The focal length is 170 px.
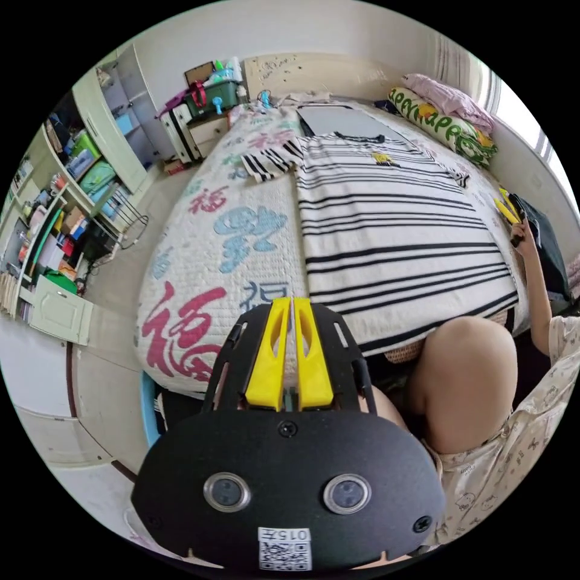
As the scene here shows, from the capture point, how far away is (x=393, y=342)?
0.277m

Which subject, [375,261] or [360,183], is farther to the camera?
[360,183]

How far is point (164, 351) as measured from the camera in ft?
0.975

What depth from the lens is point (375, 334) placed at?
11.10 inches

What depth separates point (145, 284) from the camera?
363 mm

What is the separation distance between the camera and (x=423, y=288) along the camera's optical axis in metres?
0.292

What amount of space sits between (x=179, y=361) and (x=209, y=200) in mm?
490

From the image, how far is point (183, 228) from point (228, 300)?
0.307 m

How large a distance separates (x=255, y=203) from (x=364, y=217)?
0.305 meters

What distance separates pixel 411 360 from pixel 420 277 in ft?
0.596

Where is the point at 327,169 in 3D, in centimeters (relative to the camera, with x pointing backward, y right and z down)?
(-46.4, 11.9, -41.9)

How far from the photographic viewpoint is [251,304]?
0.328m

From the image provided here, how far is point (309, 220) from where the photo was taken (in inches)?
15.33

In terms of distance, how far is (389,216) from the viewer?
1.196 feet

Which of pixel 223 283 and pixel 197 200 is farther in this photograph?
pixel 197 200

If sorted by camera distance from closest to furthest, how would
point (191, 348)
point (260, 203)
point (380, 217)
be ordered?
point (191, 348), point (380, 217), point (260, 203)

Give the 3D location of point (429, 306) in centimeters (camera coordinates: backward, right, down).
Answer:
(-28.0, 28.2, 2.1)

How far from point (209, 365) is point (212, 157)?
0.971m

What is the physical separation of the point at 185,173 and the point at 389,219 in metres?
2.720

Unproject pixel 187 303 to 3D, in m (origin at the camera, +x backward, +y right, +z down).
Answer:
(-0.328, -0.225, 0.017)

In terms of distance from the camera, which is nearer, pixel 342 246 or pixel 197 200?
pixel 342 246

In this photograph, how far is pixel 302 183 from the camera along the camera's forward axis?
17.82 inches

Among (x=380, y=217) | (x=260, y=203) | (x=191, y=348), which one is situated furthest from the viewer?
(x=260, y=203)
